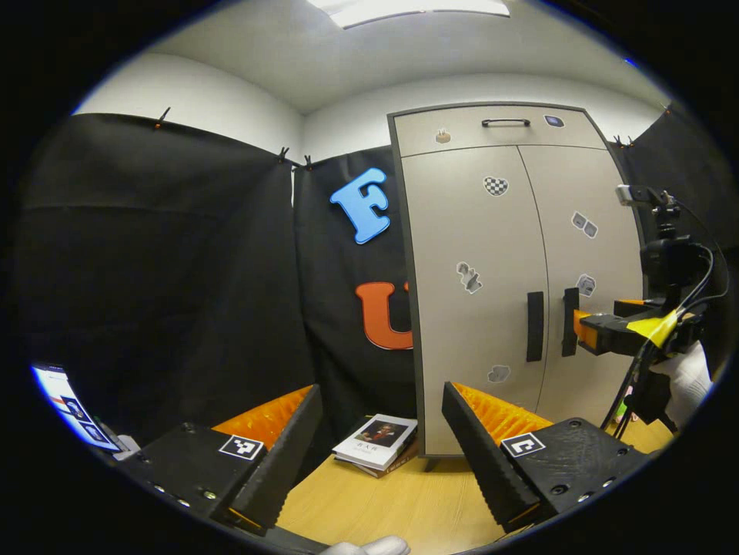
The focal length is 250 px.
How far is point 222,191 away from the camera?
69.4 cm

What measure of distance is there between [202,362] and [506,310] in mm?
835

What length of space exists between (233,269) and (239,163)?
0.450 m

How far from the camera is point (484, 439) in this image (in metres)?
0.072

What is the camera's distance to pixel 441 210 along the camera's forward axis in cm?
41.9

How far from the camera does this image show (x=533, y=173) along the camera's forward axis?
35.6cm

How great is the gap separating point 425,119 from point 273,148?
4.080 ft

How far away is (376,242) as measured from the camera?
966mm

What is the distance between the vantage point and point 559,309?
1.145 ft

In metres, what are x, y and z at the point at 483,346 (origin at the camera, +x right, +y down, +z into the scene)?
(0.206, 0.143, 0.399)

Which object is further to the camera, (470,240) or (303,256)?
(303,256)

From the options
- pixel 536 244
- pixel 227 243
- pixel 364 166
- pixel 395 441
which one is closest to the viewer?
pixel 536 244

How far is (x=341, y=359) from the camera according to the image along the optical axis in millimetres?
1011

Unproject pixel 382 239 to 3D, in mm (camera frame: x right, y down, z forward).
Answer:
(49, -171, 957)

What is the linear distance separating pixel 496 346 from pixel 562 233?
0.271m

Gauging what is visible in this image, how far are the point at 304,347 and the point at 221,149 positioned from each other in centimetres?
96.0

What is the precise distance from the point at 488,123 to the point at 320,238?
81.4cm

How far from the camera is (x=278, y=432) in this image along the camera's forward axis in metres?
0.084

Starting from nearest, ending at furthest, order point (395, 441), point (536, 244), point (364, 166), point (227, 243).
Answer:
point (536, 244), point (395, 441), point (227, 243), point (364, 166)

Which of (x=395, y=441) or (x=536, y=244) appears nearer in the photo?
(x=536, y=244)

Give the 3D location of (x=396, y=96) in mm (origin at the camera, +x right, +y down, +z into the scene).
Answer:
(155, -1390, 1233)

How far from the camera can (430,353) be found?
43.4 cm

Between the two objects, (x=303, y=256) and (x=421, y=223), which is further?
(x=303, y=256)
